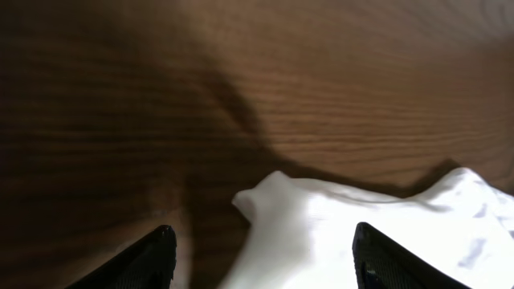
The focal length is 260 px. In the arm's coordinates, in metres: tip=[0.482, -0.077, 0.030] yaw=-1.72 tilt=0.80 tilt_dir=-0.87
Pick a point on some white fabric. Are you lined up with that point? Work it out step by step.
White fabric: at (303, 259)
Going straight down, the gripper lands at: (212, 221)
Error right in the picture ≈ 0.054 m
Error up in the picture ≈ -0.025 m
Picture right, in the arm's axes = (cos(yaw), sin(yaw)) = (cos(-1.72), sin(-1.72)) = (-0.149, -0.989)
Picture up, in the arm's axes = (-sin(yaw), cos(yaw)) = (0.989, -0.149)
Move = error right · picture right + error up · picture up = 0.054 · (-0.149, -0.989) + (-0.025) · (0.989, -0.149) = (-0.033, -0.050) m
Target = tip + move = (0.482, -0.077) + (-0.033, -0.050) = (0.449, -0.127) m
Length of the move = √((-0.033)² + (-0.050)²) = 0.060 m
Lined up (within 0.02 m)? 0.060 ≥ 0.02, so no
